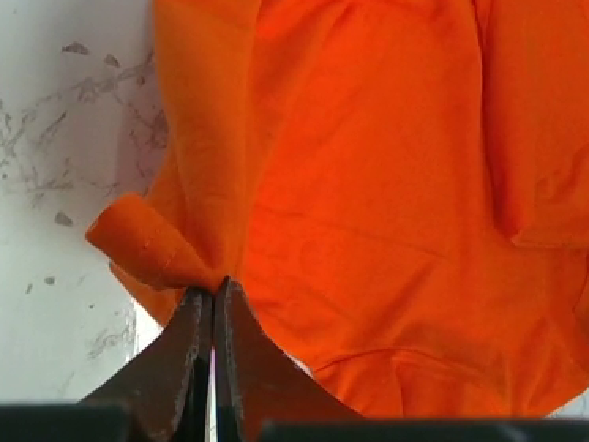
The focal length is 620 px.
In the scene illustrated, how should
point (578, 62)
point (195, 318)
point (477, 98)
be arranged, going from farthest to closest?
point (578, 62)
point (477, 98)
point (195, 318)

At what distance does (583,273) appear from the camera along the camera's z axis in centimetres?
50.4

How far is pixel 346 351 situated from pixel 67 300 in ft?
0.58

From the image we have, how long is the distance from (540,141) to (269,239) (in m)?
0.22

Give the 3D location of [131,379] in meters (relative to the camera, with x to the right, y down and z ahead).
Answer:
(-0.023, 0.023, 0.086)

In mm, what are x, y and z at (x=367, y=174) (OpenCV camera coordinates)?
(46, -30, 409)

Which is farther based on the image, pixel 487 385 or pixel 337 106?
pixel 487 385

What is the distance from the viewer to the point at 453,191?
44.2 centimetres

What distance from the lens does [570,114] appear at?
480mm

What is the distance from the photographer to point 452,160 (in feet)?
1.44

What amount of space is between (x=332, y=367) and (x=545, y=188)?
20.9 centimetres

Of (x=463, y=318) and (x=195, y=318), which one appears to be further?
(x=463, y=318)

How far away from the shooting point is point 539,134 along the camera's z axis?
0.46m

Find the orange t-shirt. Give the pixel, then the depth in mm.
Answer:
(371, 152), 410 mm

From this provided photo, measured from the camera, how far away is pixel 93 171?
0.33m

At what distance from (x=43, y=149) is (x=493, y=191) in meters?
0.31

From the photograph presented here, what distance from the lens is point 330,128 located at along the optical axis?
39.4 cm

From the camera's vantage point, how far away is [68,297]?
1.073ft
